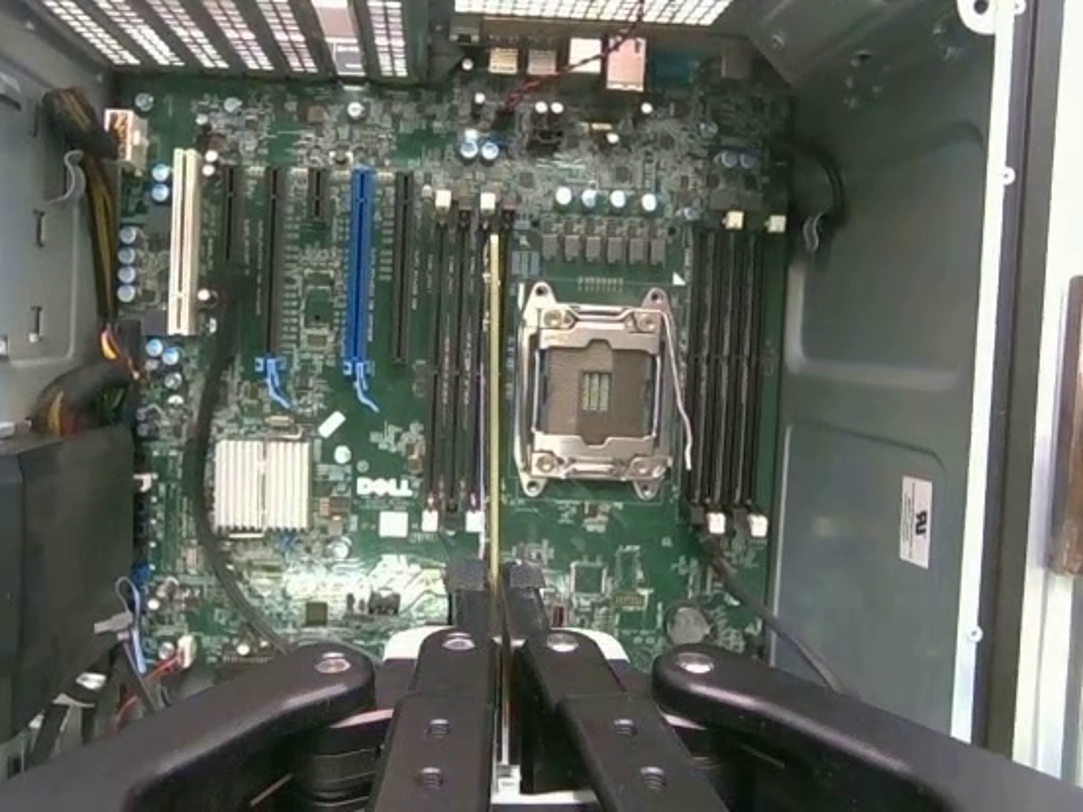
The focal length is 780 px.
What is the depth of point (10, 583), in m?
0.252
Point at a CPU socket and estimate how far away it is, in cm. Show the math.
Position in the image: (597, 381)
Opposite edges: (592, 479), (599, 307)
Apparent span = sqrt((599 - 592)^2 + (479 - 307)^2) = 172 px
True span: about 8.3 cm
Distance = focal length * true span / apparent span = 780 * 8.3 / 172 = 37.6 cm
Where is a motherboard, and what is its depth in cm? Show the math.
Position in the image: (522, 252)
Opposite edges: (145, 361), (777, 364)
Apparent span = sqrt((777 - 145)^2 + (364 - 361)^2) = 632 px
True span: about 30.3 cm
Distance = focal length * true span / apparent span = 780 * 30.3 / 632 = 37.4 cm
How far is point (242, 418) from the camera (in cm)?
37.2
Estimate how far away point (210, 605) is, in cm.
37.4
